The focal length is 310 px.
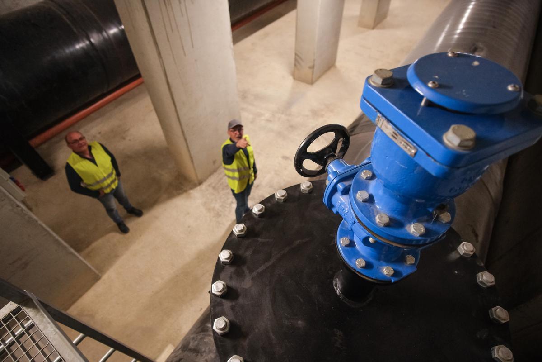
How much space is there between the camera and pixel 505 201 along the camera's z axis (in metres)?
2.04

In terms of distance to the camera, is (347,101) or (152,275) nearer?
(152,275)

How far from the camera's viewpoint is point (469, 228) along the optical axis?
1.23 meters

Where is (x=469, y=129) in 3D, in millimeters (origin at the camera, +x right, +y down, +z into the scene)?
(296, -76, 455)

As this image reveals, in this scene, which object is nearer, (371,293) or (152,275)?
(371,293)

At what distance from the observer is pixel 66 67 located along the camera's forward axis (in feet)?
8.86

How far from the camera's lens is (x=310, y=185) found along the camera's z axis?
3.81ft

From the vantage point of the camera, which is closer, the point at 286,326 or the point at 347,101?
the point at 286,326

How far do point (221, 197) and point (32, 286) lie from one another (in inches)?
62.3

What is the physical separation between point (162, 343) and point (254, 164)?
148cm

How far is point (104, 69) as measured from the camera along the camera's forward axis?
119 inches

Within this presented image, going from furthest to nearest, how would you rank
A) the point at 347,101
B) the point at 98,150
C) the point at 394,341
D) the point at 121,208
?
the point at 347,101
the point at 121,208
the point at 98,150
the point at 394,341

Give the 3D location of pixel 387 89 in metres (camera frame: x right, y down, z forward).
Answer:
(0.21, -0.17, 0.56)

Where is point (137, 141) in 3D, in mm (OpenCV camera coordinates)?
(-1589, -464, 3623)

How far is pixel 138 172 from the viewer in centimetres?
331

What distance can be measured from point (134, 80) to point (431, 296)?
4475 mm

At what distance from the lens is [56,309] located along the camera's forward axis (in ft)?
3.02

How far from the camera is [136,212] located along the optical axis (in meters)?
2.91

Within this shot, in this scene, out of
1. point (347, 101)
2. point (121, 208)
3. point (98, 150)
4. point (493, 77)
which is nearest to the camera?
point (493, 77)

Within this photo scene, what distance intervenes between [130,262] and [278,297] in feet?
7.03

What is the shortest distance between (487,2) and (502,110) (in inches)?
89.6

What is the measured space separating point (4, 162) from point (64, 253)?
2025 mm

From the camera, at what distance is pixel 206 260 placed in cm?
261
